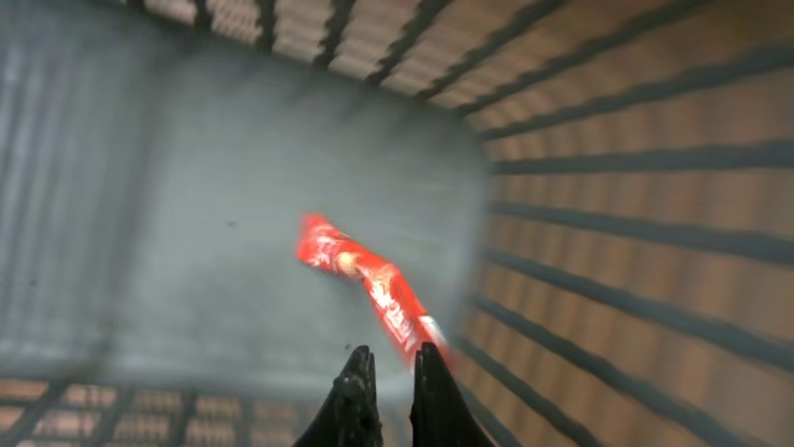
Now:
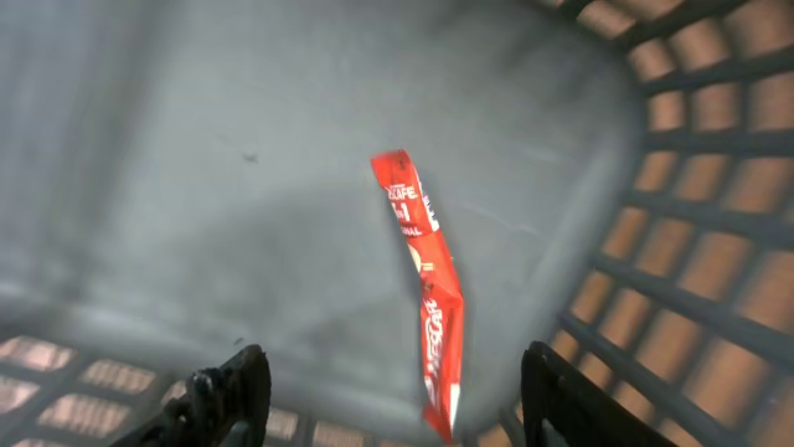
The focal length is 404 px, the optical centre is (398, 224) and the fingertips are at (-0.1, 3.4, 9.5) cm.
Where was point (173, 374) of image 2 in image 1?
[195, 391]
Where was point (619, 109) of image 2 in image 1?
[471, 152]
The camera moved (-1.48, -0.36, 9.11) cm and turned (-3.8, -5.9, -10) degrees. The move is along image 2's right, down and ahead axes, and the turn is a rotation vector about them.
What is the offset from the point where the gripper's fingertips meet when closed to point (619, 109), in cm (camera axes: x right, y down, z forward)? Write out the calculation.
In image 1: (471, 152)
Lens distortion: small
Without the rotation = (471, 152) rotated by (3.8, 5.9, 10) degrees = (530, 140)
Shift in x = 530 - 619 = -89 px
Pixels from centre = 530 - 398 = 132 px
Depth = (focal length × move right - pixels from centre × move ahead) / shift = (404 × (-1.48) - 132 × 9.11) / (-89) = (-597.92 - 1202.52) / (-89) = -1800.44 / (-89) = 20.2 cm
Right of the camera ≈ 11.2 cm
Down from the camera ≈ -5.8 cm
From the fingertips = (right, down, depth) - fingertips = (11.2, -5.8, 20.2) - (-0.1, 3.4, 9.5) = (11.3, -9.2, 10.7) cm
Between the fingers? no
